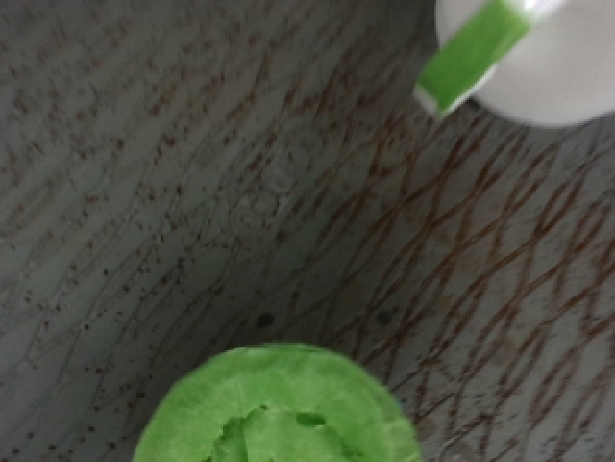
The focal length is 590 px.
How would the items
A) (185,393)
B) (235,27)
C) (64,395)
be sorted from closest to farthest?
(185,393) → (64,395) → (235,27)

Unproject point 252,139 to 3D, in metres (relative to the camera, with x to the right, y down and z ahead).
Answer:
(-0.017, -0.024, 0.158)

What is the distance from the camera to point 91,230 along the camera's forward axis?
150mm

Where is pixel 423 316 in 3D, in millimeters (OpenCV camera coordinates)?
(28, 22, 154)

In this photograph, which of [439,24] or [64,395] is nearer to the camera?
[64,395]

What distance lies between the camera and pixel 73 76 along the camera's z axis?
0.510ft

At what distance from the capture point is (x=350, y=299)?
0.15 m

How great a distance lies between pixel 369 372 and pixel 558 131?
8.5 cm

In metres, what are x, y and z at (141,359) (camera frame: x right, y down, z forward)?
(-0.043, 0.032, 0.145)

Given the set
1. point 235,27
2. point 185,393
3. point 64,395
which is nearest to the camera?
point 185,393

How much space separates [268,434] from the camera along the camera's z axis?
11.3 centimetres

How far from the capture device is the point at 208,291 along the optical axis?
0.15 m

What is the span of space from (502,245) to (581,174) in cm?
3.1

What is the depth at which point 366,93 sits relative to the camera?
0.534ft

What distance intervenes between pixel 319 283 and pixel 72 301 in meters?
0.06

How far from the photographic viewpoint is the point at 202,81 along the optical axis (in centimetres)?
15.9

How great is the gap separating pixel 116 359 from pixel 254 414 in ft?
0.16

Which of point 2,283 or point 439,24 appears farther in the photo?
point 439,24

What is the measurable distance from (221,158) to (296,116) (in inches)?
0.92

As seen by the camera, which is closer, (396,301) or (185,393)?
(185,393)

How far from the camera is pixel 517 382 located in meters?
0.15

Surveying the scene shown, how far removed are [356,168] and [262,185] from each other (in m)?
0.03

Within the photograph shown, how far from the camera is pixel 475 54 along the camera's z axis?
9.4 centimetres
